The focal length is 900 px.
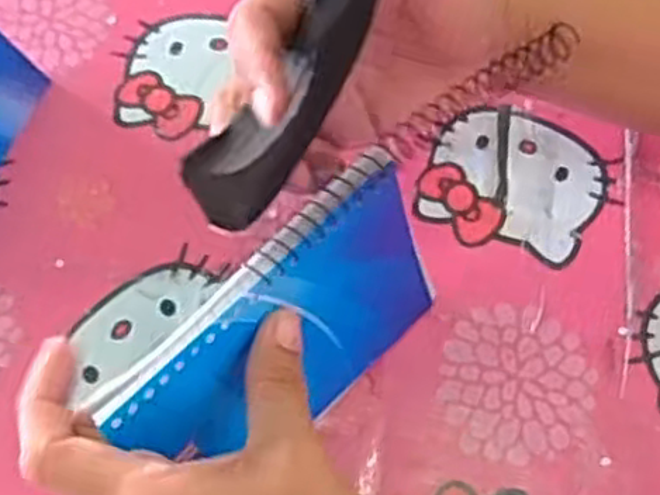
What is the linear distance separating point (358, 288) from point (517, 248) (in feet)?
0.28

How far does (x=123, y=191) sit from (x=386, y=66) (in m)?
0.14

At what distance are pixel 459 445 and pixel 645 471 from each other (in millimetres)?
72

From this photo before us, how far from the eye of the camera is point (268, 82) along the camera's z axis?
27.3 centimetres

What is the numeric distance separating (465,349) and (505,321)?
2.1 centimetres

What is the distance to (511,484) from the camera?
329 millimetres

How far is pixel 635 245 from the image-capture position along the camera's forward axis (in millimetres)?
376

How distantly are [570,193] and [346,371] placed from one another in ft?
0.43

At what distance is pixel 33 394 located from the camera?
0.28 meters

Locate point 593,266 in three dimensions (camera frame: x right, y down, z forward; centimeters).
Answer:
(11.2, 0.8, 37.3)

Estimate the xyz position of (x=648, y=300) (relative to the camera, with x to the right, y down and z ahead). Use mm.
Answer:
(133, 22, 363)

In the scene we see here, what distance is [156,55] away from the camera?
451mm

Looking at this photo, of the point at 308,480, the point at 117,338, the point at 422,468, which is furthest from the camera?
the point at 117,338

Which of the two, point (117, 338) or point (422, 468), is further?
point (117, 338)

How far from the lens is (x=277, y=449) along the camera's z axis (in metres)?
0.27

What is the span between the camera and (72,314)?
38.1 centimetres

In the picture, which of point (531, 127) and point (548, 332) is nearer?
point (548, 332)

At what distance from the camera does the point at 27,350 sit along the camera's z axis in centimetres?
37.6

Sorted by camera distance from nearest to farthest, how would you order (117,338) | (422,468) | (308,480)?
(308,480) → (422,468) → (117,338)

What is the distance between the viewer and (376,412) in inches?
13.68

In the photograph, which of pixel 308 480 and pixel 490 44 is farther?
pixel 490 44

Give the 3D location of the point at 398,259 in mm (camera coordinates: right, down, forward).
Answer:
(27, 5, 341)

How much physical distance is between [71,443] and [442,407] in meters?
0.14
